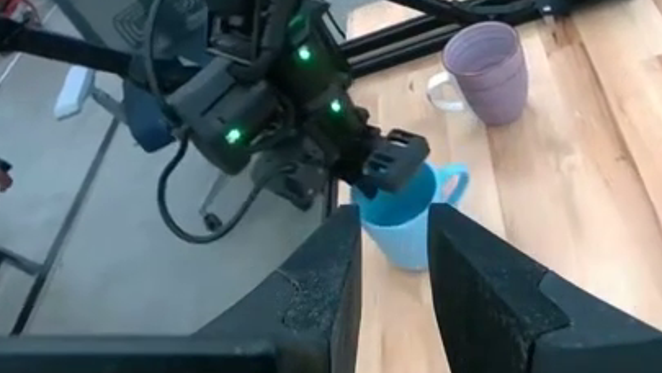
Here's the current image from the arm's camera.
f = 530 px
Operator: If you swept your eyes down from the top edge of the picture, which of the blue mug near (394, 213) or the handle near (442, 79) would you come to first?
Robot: the handle
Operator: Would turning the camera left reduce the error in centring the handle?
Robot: no
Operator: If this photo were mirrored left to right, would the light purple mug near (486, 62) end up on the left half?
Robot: yes
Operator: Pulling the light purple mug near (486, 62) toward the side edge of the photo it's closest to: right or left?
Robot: right
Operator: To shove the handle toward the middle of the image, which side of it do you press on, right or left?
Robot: right
